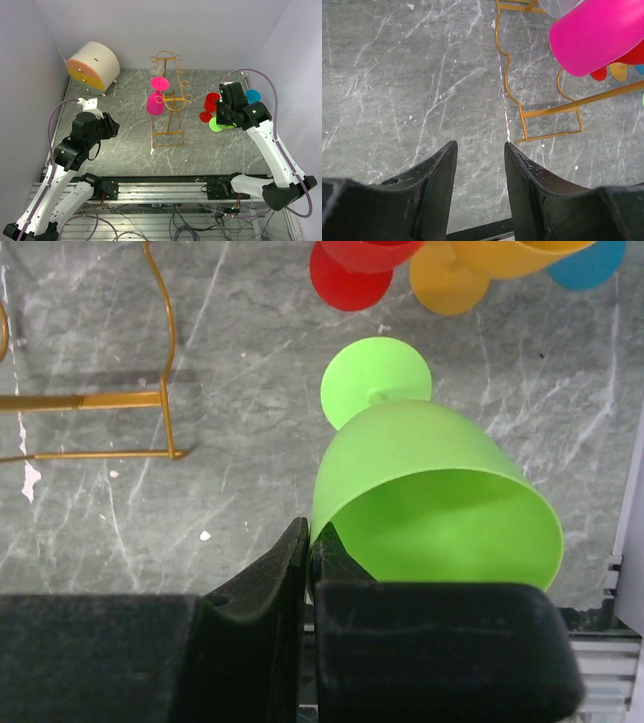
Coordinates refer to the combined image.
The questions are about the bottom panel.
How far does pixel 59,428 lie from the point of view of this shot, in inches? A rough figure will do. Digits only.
15

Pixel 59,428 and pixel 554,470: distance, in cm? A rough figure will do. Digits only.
49

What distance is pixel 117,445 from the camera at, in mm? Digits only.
378

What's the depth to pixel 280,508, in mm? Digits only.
395

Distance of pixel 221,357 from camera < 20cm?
No

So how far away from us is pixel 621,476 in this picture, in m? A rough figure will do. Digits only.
0.40

